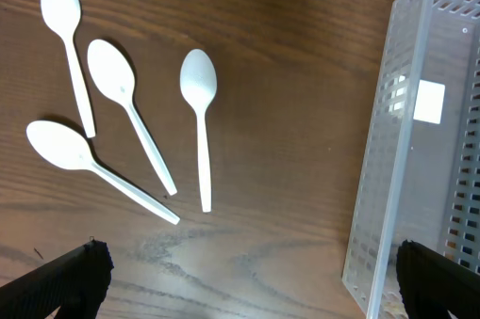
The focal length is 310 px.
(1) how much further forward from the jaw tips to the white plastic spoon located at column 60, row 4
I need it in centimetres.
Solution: 26.9 cm.
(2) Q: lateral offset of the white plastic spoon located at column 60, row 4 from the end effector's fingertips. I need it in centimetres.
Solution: 19.1 cm left.
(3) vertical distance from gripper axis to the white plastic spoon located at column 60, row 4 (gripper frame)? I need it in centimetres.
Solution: 7.0 cm up.
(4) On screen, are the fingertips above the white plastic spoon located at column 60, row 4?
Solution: No.
